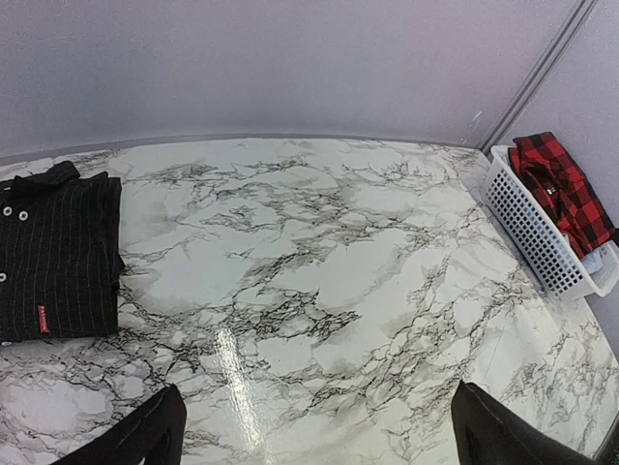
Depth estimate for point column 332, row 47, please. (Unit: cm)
44.2 cm

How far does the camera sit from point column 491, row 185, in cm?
57.0 cm

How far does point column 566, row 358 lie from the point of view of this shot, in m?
0.423 m

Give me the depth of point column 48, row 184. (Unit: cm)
29.2 cm

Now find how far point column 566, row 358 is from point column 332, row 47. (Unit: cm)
64.5 cm

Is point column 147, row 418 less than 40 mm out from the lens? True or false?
false

